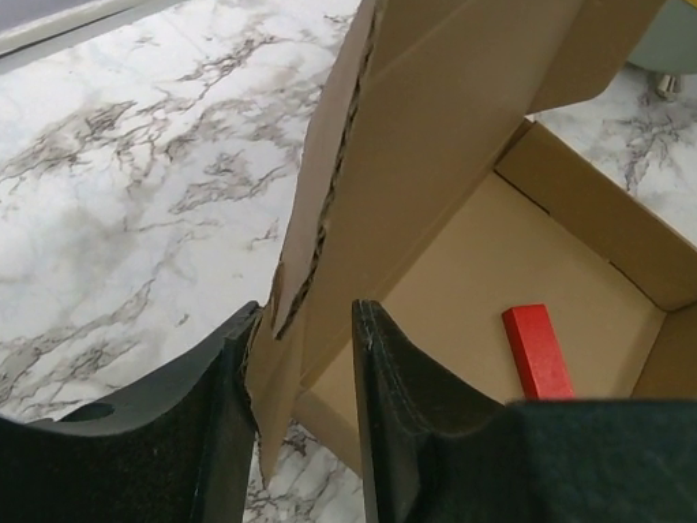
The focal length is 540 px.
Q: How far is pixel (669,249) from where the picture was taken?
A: 39.7 centimetres
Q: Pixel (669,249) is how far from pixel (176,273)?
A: 35.2 centimetres
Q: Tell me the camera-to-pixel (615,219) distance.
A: 40.9 centimetres
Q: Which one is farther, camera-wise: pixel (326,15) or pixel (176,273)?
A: pixel (326,15)
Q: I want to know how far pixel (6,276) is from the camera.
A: 31.3 centimetres
